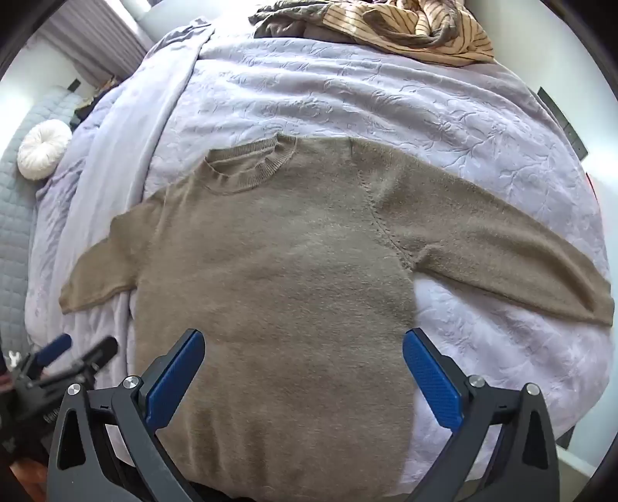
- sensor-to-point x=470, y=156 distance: 0.23 metres
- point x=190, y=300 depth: 0.28 metres
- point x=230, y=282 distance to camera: 0.28 metres
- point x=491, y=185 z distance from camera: 0.21 metres
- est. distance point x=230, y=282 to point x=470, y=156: 0.35 metres
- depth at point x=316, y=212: 0.28 metres
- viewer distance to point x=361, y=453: 0.18 metres
